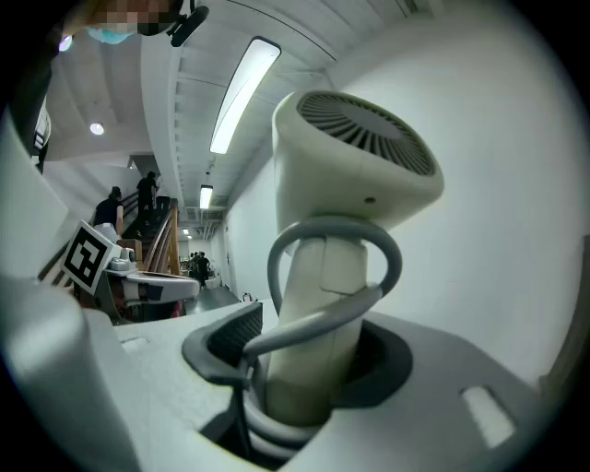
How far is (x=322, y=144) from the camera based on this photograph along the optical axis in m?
0.046

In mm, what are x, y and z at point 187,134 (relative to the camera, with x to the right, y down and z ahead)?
(-1431, -1372, 1321)

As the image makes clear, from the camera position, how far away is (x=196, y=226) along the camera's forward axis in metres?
4.032

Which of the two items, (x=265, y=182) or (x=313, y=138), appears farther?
(x=265, y=182)

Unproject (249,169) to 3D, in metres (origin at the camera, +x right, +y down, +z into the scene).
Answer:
(-0.799, -1.185, 2.221)

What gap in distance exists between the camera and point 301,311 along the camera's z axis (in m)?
0.066

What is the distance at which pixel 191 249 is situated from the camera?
4013 millimetres

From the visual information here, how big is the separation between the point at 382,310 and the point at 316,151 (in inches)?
32.58

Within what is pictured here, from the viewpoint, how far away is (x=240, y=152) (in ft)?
6.401

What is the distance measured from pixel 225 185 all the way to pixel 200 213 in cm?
167.8

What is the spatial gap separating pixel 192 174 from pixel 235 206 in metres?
1.128

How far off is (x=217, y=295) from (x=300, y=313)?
4515mm

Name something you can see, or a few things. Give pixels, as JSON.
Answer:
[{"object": "grey cord", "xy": [394, 255]}]

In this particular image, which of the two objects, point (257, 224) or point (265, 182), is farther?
point (257, 224)

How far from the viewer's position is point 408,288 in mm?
516

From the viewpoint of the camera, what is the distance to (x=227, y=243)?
382.9cm

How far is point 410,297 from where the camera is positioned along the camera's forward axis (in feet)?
1.655

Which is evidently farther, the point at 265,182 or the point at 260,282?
the point at 260,282
